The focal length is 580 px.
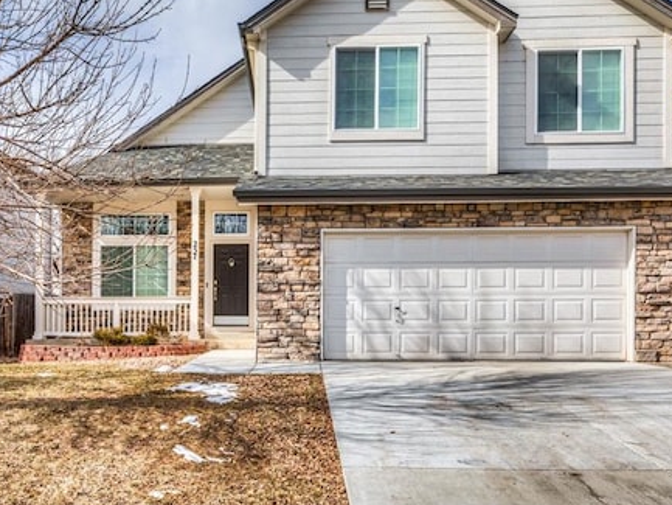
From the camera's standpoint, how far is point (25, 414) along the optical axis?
6.08 m

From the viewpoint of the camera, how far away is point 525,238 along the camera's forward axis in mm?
9705

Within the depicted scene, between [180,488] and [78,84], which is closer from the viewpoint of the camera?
[180,488]

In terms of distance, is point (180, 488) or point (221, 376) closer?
point (180, 488)

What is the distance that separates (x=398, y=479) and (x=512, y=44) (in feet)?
26.1

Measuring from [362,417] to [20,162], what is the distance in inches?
175

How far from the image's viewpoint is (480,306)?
9705mm

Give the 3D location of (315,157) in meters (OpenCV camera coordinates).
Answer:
(-0.35, -1.63, 9.92)

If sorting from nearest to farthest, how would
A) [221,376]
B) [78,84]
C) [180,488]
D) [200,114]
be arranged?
[180,488]
[78,84]
[221,376]
[200,114]

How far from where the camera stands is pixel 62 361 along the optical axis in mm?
10639

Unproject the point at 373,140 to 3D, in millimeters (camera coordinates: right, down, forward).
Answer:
(627, -1904, 9867)

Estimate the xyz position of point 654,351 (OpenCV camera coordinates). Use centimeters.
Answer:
(505, 156, 967)

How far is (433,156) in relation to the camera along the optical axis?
992cm

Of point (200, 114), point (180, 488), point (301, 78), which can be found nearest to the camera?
point (180, 488)

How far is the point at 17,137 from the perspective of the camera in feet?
19.1

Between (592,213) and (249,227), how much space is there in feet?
21.0

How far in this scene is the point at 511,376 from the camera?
8.57 metres

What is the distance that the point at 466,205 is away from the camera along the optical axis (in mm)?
9605

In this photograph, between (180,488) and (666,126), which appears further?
(666,126)

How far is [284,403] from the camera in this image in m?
6.80

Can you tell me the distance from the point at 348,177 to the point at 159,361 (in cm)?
452

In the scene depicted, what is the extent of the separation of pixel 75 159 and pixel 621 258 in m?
8.31

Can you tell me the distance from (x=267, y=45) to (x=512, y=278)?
5.68 m
